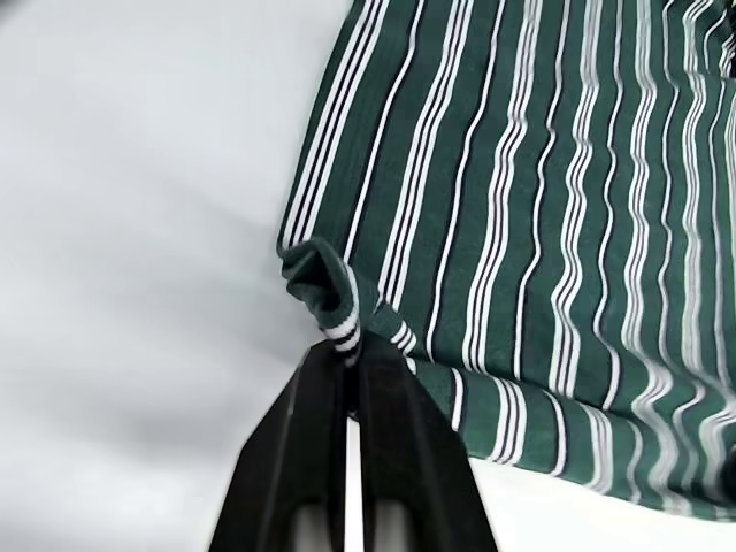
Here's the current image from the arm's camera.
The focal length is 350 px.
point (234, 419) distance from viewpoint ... 5 inches.
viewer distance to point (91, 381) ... 5 inches.
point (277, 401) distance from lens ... 3 inches.
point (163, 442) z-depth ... 5 inches.
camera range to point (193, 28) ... 6 inches.
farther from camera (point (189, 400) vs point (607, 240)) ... Point (607, 240).
